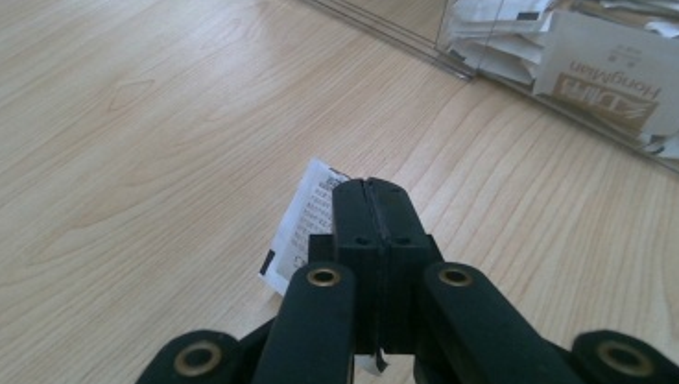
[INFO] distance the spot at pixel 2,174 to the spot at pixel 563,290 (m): 0.27
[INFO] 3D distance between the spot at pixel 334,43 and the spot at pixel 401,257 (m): 0.20
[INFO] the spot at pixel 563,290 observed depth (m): 0.17
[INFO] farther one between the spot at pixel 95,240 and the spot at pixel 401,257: spot at pixel 95,240
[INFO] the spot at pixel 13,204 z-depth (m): 0.19
